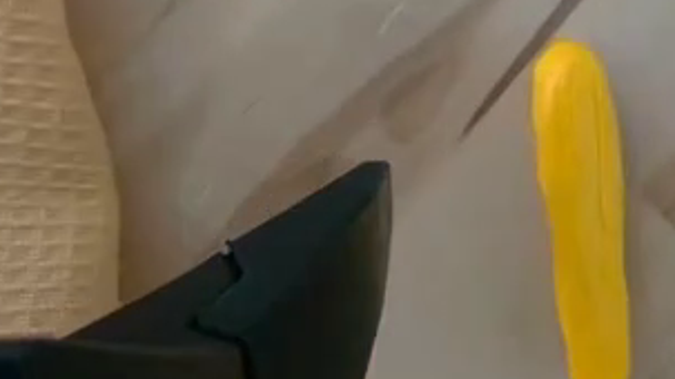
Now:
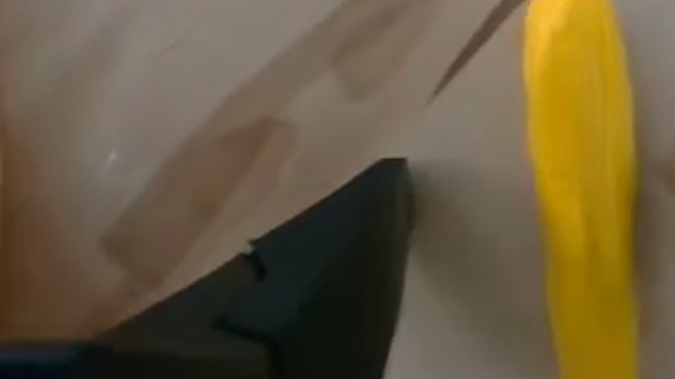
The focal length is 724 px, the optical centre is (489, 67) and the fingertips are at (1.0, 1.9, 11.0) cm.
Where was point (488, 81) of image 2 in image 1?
[506, 124]
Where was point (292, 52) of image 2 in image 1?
[347, 105]
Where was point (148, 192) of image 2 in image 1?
[233, 222]
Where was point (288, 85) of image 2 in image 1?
[344, 133]
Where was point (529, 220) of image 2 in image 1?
[540, 237]
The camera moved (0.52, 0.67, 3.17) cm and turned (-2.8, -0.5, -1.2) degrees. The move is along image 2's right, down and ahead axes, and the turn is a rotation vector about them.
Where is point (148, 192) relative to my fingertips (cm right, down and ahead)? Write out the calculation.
Same point in image 1: (233, 222)
Lens distortion: small
Without the rotation = (233, 222) rotated by (2.8, 0.5, 1.2) degrees = (240, 180)
Disparity in x = 240 - 148 = 92 px
Pixels from centre = 240 - 489 = -249 px
Depth = (focal length × move right - pixels from centre × move ahead) / disparity = (724 × 0.52 - (-249) × 3.17) / 92 = (376.48 - (-789.33)) / 92 = 1165.81 / 92 = 12.7 cm
Right of the camera = (x - centre x) × depth / focal length = (148 - 489) × 12.7 / 724 = -6.0 cm
Down from the camera = (y - centre y) × depth / focal length = (192 - 67) × 12.7 / 724 = 2.2 cm
Offset = (right, down, depth) - fingertips = (-6.0, 2.2, 12.7) - (1.0, 1.9, 11.0) = (-7.0, 0.3, 1.7) cm
Would the fingertips close on that exact spot? no
